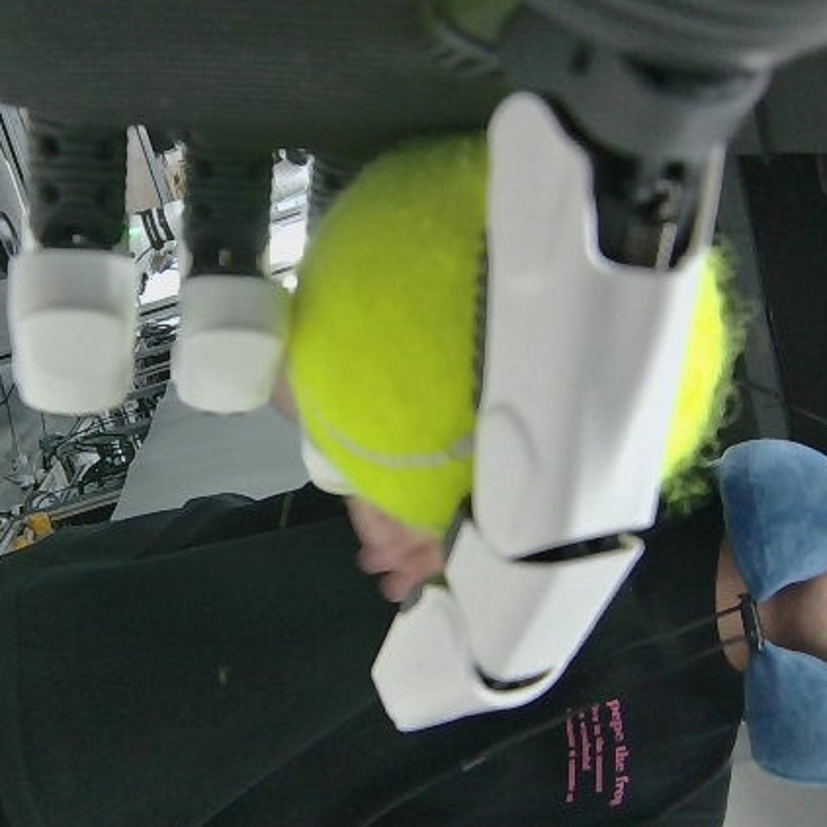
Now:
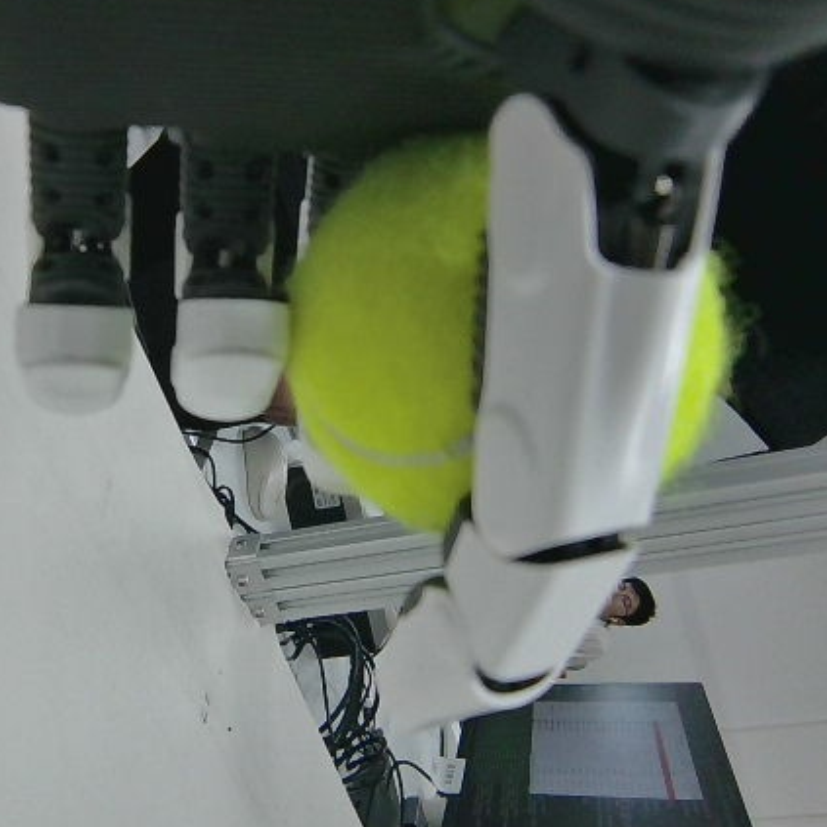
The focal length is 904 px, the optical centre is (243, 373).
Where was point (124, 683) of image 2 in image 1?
out of view
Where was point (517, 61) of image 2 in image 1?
on the gripper
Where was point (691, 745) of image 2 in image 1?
out of view
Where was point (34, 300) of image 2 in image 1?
moved
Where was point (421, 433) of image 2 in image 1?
moved
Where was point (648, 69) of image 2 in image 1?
on the gripper
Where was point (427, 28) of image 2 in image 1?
on the gripper
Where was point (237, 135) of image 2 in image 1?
on the gripper
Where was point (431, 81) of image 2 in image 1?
on the gripper
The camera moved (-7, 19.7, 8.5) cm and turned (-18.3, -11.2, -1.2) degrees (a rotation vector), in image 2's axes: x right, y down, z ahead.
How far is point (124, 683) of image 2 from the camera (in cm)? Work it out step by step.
In image 1: out of view, so can't triangulate
Depth by eye ≈ 49.9 cm
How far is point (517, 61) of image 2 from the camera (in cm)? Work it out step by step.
In image 1: it moves with the camera, so can't triangulate
Depth by eye ≈ 7.7 cm
